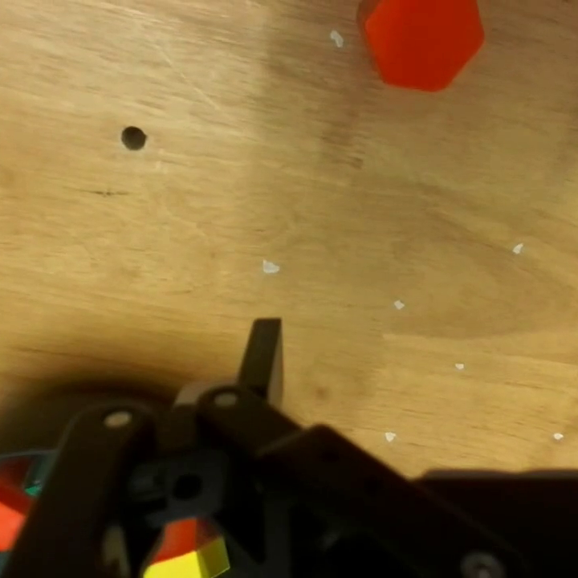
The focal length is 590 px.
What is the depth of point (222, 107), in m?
0.225
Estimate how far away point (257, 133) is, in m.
0.231
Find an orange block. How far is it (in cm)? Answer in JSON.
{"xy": [421, 33], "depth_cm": 18.8}
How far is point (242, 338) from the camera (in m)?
0.282
